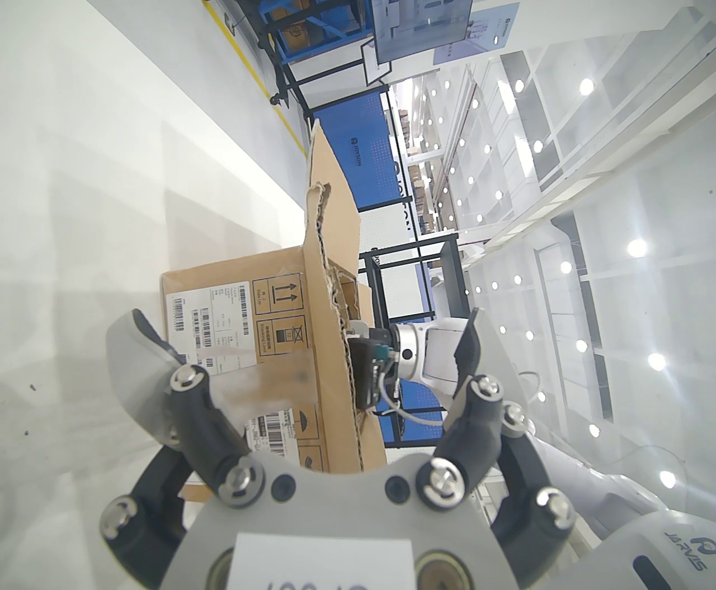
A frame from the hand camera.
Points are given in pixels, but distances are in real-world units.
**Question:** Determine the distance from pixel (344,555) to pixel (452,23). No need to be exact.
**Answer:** Around 337 cm, point to point.

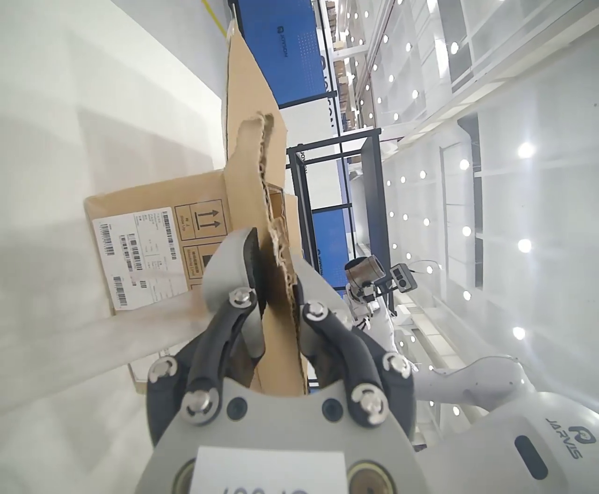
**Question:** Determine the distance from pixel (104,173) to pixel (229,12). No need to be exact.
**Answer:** Around 382 cm, point to point.

